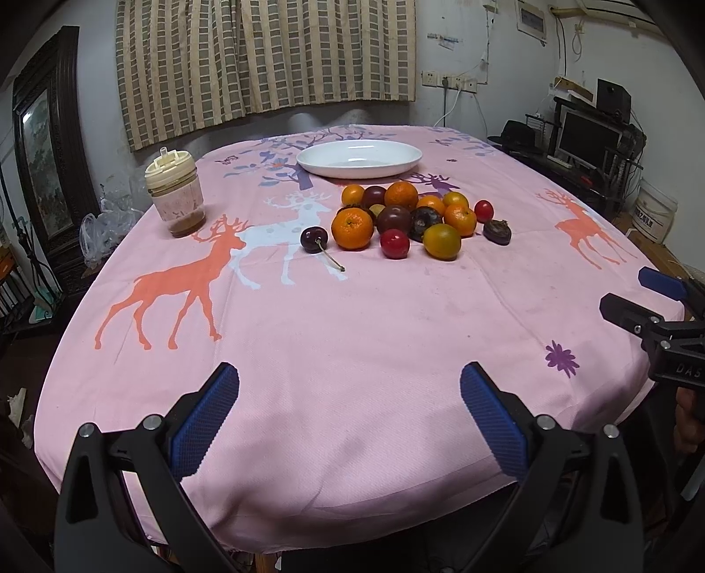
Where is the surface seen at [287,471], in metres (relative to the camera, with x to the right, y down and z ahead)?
(-0.034, 0.101, 0.124)

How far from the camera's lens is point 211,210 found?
0.39 metres

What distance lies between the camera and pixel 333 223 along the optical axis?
280mm

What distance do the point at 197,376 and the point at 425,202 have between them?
30.3cm

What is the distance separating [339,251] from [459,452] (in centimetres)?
22.1

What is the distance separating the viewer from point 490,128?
1.20m

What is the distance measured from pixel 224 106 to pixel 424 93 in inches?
37.38

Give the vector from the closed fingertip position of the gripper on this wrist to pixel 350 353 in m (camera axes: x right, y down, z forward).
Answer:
(0.001, 0.010, 0.061)

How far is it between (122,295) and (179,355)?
151 millimetres

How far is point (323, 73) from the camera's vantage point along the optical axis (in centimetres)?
88.6

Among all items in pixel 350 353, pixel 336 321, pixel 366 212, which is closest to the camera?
pixel 350 353

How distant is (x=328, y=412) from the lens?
0.15m

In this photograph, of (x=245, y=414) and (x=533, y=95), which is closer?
(x=245, y=414)

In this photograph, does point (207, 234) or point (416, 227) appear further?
point (207, 234)

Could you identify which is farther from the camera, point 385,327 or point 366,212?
point 366,212

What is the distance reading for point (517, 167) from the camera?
0.51m

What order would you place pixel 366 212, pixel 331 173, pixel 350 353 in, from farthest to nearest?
pixel 331 173 → pixel 366 212 → pixel 350 353

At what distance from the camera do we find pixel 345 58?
0.89 m

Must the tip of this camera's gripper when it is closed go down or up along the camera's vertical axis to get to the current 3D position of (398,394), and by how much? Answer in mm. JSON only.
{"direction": "down", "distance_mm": 32}

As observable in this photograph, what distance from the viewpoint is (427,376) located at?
17.1cm

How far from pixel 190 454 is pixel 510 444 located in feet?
0.32

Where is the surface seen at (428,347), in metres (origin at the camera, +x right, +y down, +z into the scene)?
(0.059, 0.042, 0.190)

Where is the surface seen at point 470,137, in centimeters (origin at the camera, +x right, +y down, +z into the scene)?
(39.7, -49.8, 71.8)

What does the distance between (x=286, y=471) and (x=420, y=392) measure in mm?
96

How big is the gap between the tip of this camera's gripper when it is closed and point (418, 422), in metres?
0.06

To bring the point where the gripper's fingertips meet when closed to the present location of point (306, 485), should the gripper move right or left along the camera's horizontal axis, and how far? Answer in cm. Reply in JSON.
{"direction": "left", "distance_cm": 2.3}

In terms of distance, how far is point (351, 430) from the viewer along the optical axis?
144mm
